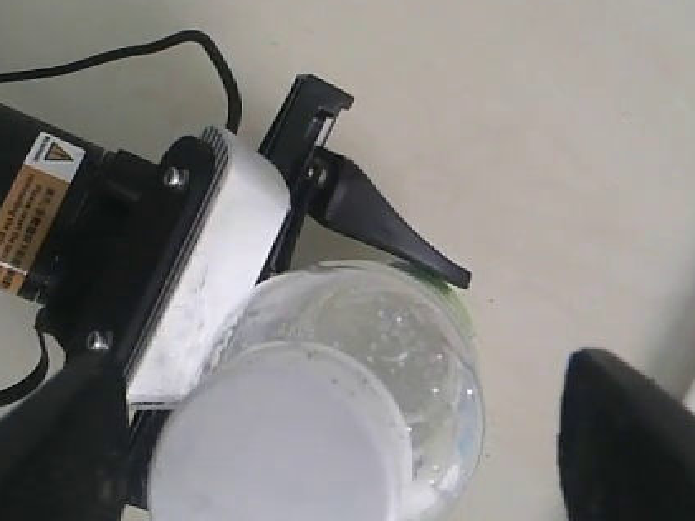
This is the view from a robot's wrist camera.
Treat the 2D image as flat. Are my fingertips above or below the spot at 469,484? above
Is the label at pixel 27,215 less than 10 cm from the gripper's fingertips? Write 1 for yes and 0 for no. 0
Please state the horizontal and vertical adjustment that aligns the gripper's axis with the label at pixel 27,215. 9.8 cm left, 2.6 cm down
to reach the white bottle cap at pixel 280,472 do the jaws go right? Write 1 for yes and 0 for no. 0
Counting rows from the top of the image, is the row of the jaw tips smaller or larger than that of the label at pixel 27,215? larger
